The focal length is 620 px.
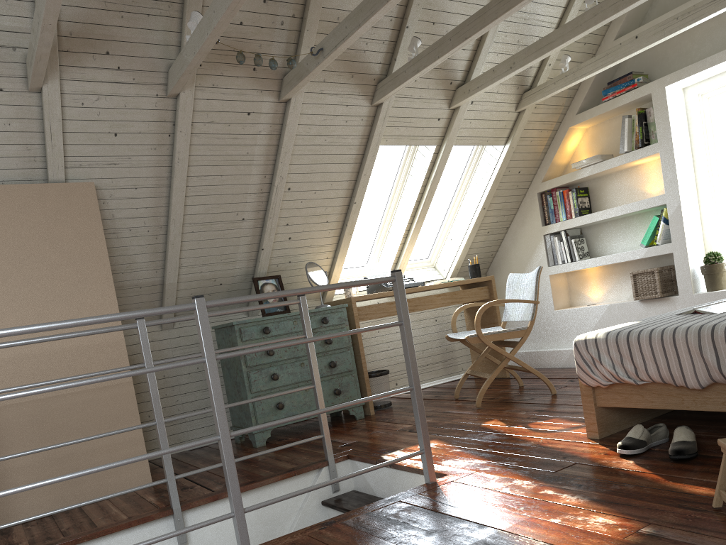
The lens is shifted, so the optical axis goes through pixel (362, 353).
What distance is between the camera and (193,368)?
4.11 metres

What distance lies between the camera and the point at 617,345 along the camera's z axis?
2402mm

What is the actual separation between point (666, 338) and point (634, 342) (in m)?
0.13

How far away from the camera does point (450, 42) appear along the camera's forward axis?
3.04 meters

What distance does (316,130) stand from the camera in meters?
3.59

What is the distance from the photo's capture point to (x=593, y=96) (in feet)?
14.7

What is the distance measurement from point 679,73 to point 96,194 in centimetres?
351

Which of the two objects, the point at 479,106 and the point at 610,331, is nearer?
the point at 610,331

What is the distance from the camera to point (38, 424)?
2905 mm

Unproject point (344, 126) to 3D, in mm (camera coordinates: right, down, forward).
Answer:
(-106, -1334, 3668)

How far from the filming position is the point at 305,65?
10.0ft

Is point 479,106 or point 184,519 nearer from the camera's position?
point 184,519

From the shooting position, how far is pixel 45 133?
2.82 m

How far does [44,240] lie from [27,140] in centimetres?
45

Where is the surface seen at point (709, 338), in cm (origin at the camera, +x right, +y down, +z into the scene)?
(117, -5, 210)

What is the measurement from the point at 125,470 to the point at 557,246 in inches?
139

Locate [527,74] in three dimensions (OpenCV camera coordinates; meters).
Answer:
(1.08, -1.83, 4.11)

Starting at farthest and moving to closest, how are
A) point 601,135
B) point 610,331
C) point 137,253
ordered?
point 601,135, point 137,253, point 610,331

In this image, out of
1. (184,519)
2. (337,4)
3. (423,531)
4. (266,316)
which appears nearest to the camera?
(423,531)

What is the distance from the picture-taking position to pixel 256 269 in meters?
4.09

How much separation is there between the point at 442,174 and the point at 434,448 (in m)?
2.17

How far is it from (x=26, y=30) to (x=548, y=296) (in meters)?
3.87
